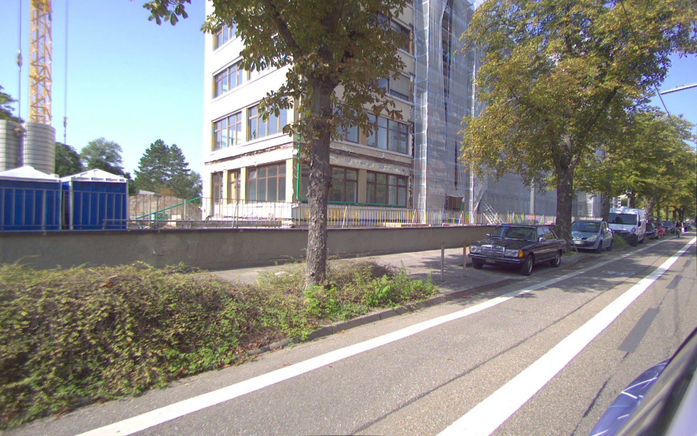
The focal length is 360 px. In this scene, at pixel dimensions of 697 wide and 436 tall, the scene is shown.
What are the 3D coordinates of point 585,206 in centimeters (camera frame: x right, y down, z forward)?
(3717, -101, 5548)

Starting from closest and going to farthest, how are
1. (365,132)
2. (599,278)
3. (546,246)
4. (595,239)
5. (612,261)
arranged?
1. (365,132)
2. (599,278)
3. (546,246)
4. (612,261)
5. (595,239)

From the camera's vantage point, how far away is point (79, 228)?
7.21 meters

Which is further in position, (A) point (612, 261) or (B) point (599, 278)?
(A) point (612, 261)

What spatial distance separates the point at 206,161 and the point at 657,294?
30.1 metres

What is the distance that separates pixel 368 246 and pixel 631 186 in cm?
2538

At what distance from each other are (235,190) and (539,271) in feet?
71.6

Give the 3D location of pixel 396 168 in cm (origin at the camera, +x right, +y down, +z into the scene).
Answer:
(411, -341, 2827)

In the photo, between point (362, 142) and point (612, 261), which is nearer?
point (612, 261)

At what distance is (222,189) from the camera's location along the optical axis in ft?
92.6

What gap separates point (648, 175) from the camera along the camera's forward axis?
27.4 meters

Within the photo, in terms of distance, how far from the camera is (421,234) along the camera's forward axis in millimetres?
14931

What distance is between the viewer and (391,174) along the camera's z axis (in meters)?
28.8

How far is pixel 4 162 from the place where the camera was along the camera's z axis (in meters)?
22.1

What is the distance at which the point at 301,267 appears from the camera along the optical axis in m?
6.61

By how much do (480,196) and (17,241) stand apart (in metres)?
32.2

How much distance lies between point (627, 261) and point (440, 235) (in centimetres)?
686

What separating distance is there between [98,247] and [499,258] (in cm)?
993

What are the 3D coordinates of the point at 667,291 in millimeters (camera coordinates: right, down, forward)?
(6882, 1582, 7673)

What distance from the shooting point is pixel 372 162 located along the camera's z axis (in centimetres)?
2642

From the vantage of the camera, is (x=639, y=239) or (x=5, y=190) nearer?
(x=5, y=190)

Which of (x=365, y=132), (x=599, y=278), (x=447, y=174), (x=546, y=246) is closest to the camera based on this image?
(x=365, y=132)

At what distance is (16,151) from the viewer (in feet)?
74.4
